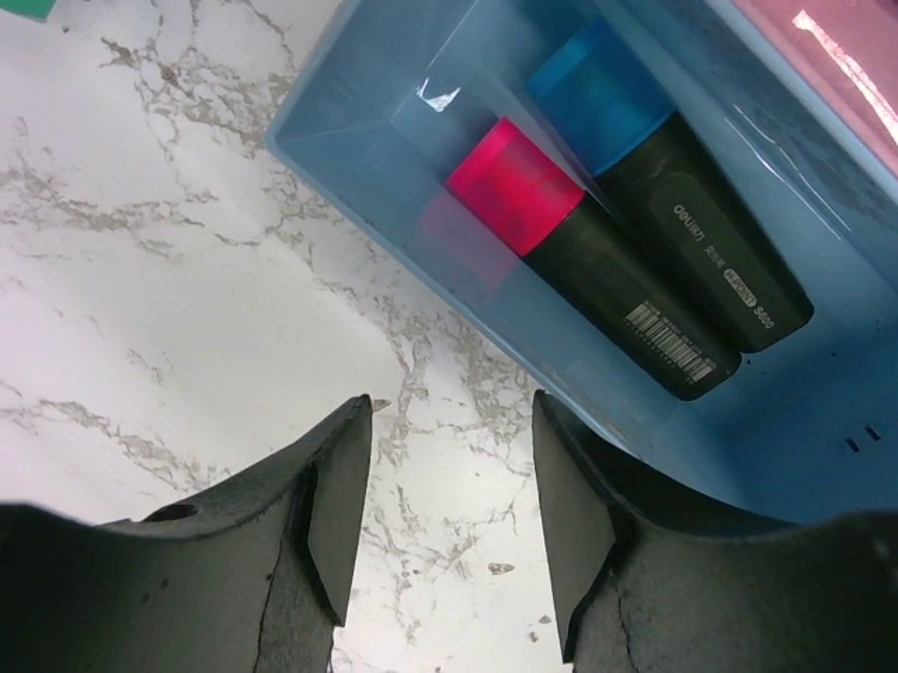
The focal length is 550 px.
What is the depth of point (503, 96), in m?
0.16
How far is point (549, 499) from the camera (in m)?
0.12
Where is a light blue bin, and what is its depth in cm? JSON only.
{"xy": [407, 77], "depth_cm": 16.0}
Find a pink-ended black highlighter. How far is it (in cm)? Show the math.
Location: (556, 227)
Opposite edges: (473, 150), (722, 382)
Size in pixels = √((722 − 473)² + (382 − 150)²) = 340 px
Real size ≈ 10.2 cm
Depth = focal length × real size ÷ size in pixels = 550 × 10.2 ÷ 340 = 16.5 cm
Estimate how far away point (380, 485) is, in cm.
23.0
